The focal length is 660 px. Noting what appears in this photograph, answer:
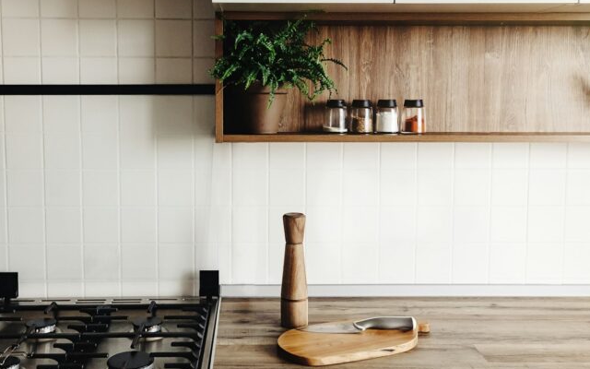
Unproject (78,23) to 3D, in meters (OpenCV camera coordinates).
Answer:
(-0.66, -0.49, 1.96)

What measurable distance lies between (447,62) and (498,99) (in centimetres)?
19

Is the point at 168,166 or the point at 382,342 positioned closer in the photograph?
the point at 382,342

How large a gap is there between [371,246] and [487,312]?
39 cm

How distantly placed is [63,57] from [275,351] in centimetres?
108

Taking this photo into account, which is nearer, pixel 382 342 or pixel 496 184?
pixel 382 342

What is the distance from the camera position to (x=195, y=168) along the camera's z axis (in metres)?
2.04

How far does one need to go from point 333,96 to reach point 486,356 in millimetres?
845

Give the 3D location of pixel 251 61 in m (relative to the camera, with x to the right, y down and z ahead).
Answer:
(-0.12, -0.33, 1.75)

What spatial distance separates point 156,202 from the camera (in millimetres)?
2048

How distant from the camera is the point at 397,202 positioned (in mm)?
2113

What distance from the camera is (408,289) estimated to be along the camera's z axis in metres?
2.14

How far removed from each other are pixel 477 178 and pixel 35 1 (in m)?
1.47

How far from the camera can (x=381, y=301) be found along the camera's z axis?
211cm

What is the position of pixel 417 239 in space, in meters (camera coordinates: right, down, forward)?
(0.38, 0.17, 2.13)

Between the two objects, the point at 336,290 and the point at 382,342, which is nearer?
the point at 382,342

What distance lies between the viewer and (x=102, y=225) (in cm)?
204

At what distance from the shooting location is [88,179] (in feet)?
6.63

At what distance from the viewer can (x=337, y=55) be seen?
2.02m

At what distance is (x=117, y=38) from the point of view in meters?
1.97

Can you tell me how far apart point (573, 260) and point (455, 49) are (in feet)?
2.52
